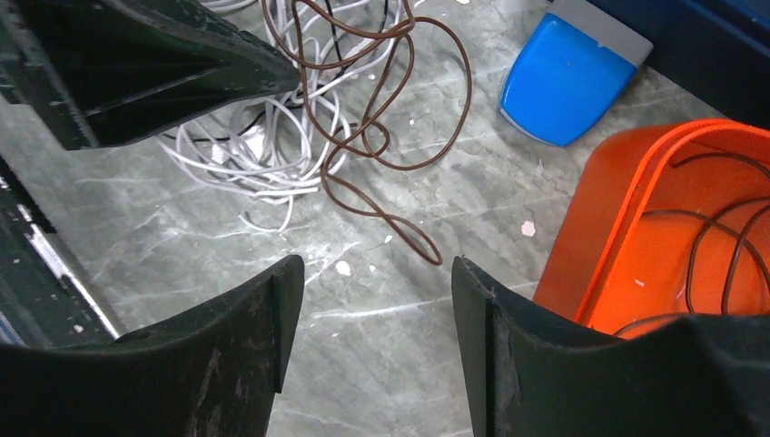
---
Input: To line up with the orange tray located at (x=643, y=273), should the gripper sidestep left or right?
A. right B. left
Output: A. right
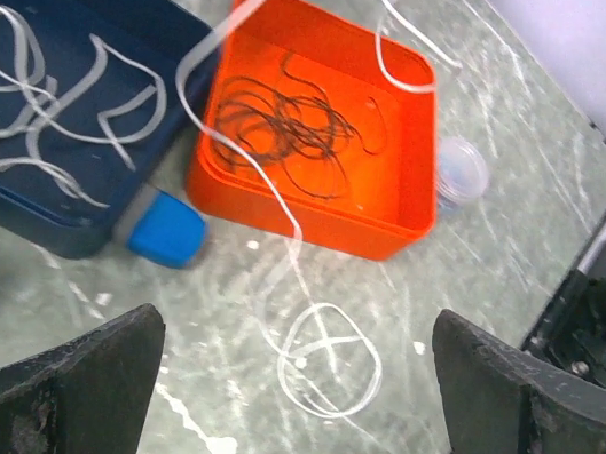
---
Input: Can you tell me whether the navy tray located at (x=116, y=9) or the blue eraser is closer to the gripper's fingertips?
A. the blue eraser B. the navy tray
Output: A. the blue eraser
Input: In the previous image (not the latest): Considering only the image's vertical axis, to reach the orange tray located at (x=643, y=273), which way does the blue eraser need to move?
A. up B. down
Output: B. down
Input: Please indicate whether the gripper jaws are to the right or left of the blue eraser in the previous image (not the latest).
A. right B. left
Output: B. left
